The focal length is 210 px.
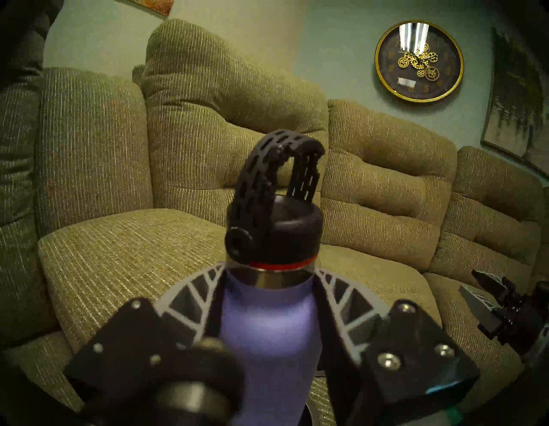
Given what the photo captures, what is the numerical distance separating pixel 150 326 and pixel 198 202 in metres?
0.516

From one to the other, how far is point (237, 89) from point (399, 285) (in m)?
0.799

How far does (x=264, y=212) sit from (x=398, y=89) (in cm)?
163.6

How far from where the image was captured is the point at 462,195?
0.887 meters

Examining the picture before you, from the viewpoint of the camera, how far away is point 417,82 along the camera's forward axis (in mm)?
1171

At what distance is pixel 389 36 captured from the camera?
1172 millimetres

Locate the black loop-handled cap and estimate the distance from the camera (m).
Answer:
(274, 229), 0.088 m

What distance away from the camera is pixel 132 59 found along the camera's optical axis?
0.646m

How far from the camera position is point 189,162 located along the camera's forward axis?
1.732 feet

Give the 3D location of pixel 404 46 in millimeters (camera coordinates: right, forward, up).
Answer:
(877, 1146, 1100)

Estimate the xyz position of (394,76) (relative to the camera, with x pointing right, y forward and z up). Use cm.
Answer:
(81.0, 123.3, 90.0)

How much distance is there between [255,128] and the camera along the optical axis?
0.708 meters

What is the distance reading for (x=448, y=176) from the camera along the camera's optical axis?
2.992 feet

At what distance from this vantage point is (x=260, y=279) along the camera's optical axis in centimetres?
9.4

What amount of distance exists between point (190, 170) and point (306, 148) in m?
0.502

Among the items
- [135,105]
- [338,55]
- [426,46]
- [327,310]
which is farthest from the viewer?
[338,55]

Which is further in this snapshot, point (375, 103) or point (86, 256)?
point (375, 103)

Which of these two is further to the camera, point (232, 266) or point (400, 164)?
point (400, 164)
